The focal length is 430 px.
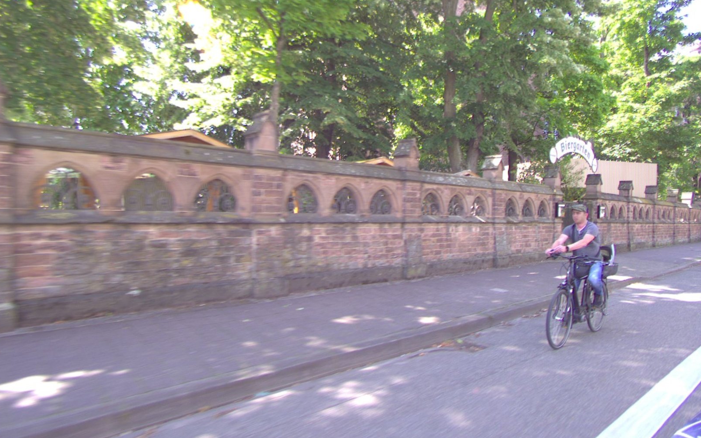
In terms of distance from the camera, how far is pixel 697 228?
25851 mm

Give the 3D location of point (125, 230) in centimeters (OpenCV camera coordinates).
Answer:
(-290, 14, 550)

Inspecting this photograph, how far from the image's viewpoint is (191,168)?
611 cm

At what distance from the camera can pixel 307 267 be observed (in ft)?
24.3

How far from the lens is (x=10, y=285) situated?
464 centimetres

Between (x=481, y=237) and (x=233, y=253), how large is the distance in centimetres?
676

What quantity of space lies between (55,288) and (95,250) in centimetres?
59

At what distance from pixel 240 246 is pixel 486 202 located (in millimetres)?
7060

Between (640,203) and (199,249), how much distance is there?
19790 mm

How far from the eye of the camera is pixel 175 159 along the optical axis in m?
5.95

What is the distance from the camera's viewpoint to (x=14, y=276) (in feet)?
15.4

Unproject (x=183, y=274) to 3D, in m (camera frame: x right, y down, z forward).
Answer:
(-2.33, 0.75, 5.99)

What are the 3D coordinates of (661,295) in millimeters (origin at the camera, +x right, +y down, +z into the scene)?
(6169, 1460, 8663)

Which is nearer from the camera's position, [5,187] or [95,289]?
[5,187]

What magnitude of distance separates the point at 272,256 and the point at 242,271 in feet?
1.70

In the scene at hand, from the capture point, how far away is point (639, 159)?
2829 centimetres

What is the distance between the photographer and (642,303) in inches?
307

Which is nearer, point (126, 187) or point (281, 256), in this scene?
point (126, 187)

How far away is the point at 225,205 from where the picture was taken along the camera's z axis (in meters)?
6.64

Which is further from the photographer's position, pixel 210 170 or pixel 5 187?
pixel 210 170

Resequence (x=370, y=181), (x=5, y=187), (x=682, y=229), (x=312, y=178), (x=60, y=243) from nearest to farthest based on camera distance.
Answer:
1. (x=5, y=187)
2. (x=60, y=243)
3. (x=312, y=178)
4. (x=370, y=181)
5. (x=682, y=229)

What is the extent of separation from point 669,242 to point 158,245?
24708 millimetres

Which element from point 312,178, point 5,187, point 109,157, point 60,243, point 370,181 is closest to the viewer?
point 5,187
